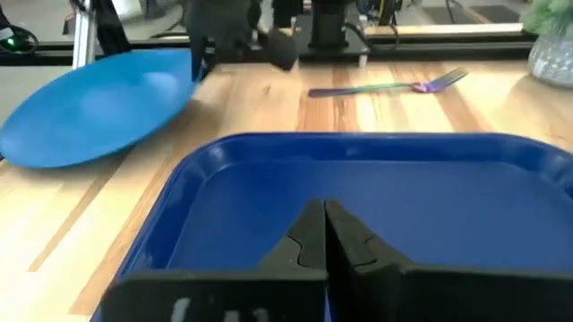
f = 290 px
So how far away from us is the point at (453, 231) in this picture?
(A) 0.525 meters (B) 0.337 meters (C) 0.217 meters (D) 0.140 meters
C

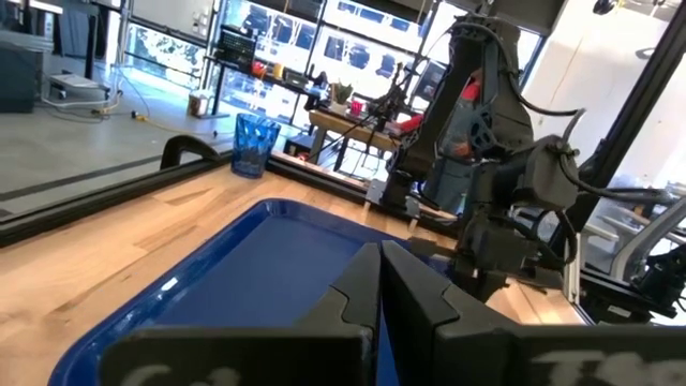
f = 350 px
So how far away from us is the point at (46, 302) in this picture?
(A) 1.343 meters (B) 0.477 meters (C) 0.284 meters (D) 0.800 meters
C

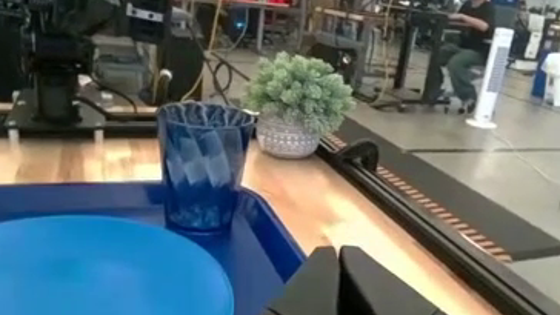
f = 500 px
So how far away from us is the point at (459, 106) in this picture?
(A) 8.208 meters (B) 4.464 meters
B

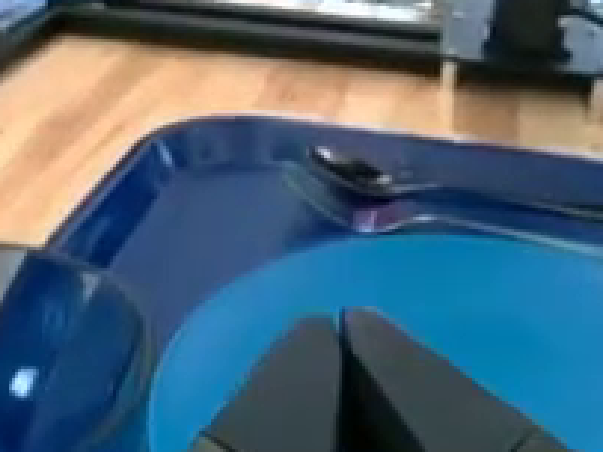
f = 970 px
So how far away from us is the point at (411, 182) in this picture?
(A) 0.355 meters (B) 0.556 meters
B

